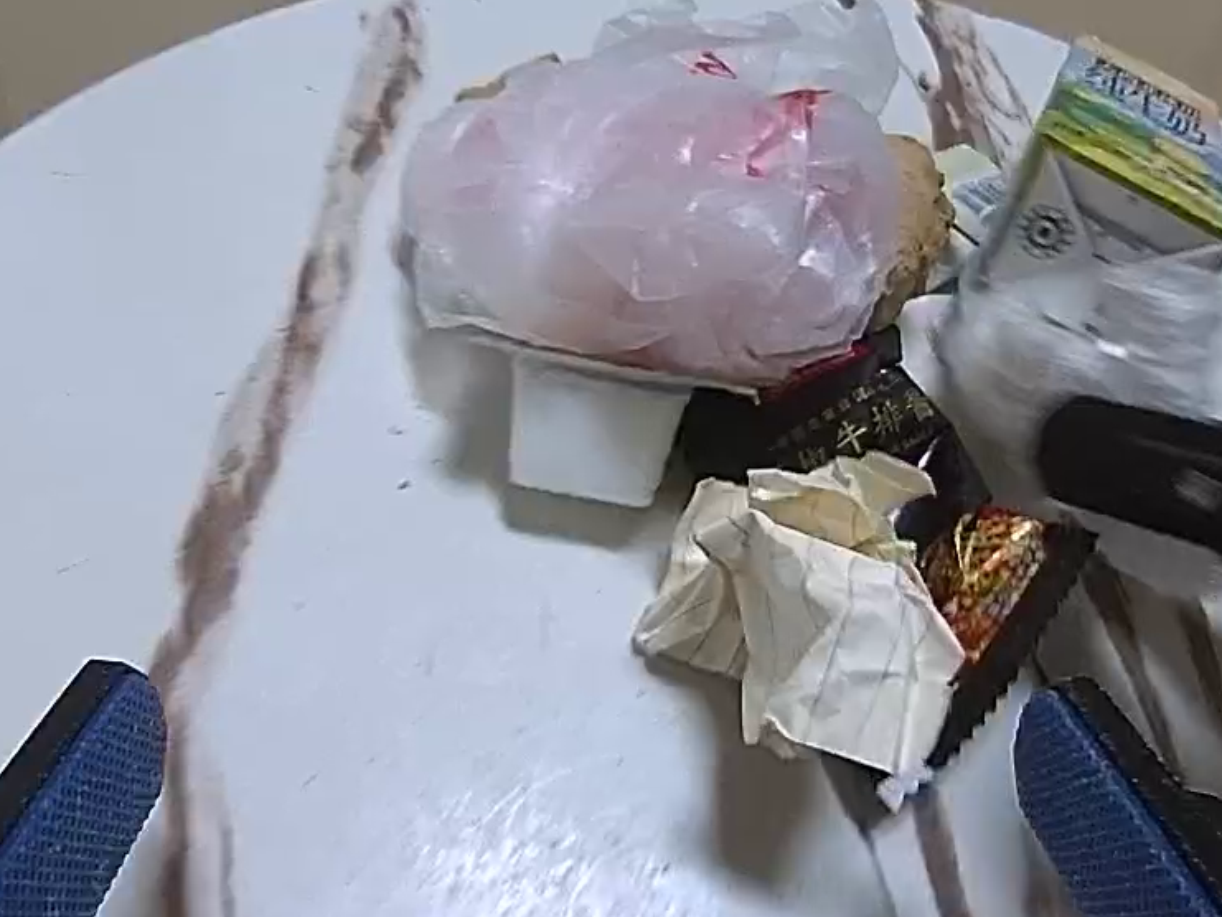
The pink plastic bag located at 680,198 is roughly 95 millimetres across.
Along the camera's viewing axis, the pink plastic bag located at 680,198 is 170 millimetres out.
